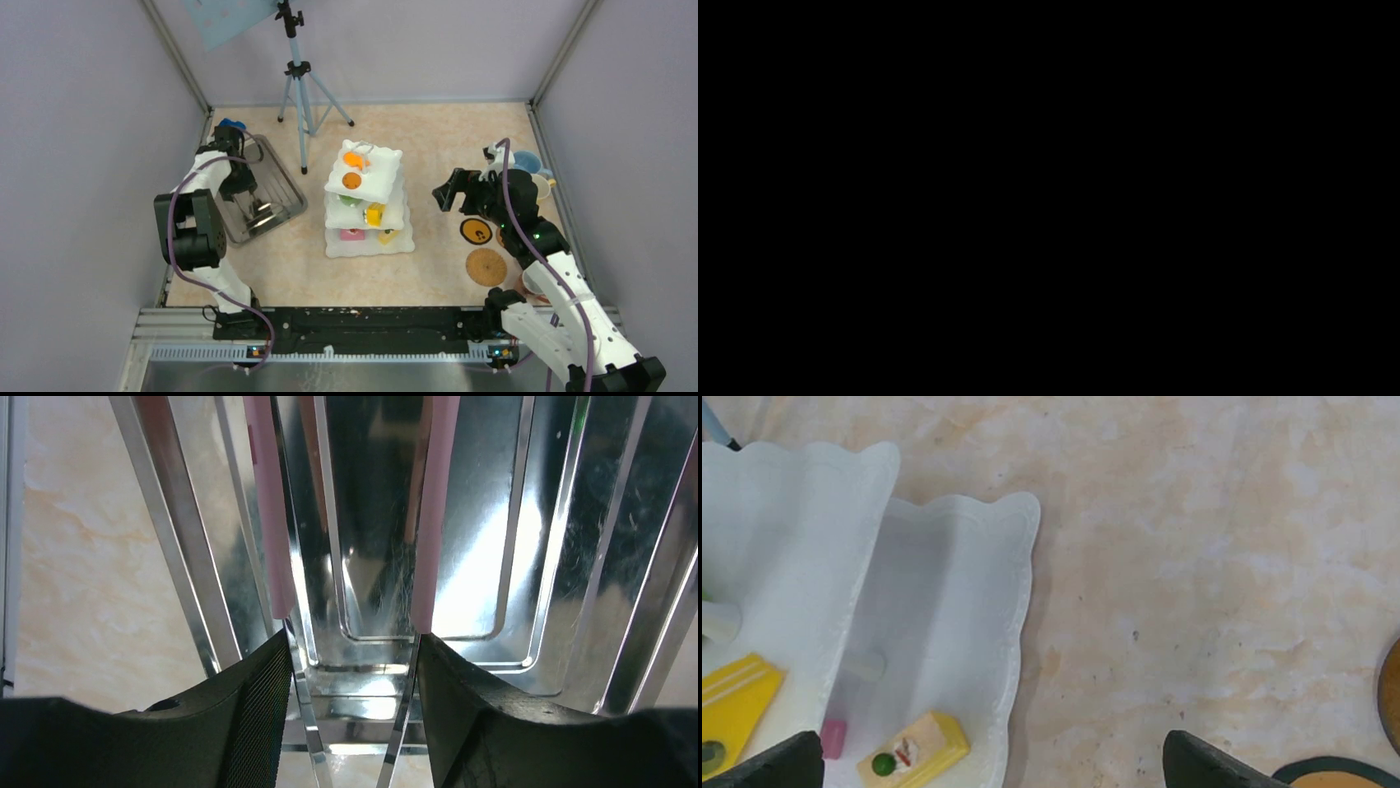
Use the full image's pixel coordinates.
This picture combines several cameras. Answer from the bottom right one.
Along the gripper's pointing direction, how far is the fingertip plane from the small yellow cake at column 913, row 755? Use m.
0.101 m.
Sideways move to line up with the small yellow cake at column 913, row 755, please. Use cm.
Left: 5.3 cm.
